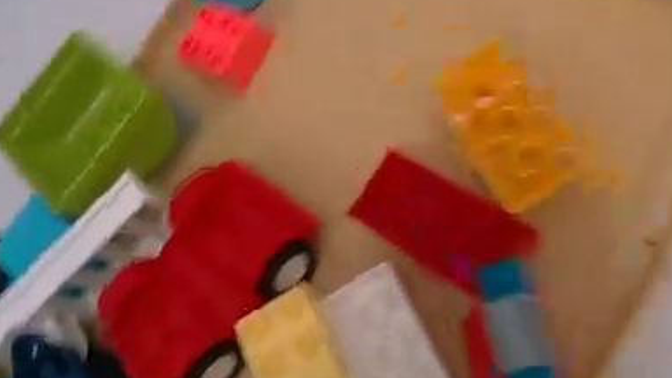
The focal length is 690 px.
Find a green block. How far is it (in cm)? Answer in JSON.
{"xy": [90, 123], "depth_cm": 30.2}
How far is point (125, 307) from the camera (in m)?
0.28
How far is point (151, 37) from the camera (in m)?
0.35
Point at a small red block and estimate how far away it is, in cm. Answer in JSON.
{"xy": [230, 44], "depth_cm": 31.5}
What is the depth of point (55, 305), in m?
0.29
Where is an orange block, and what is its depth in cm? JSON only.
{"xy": [508, 130], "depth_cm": 24.8}
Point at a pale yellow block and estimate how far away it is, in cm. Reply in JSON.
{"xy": [293, 357], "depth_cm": 25.0}
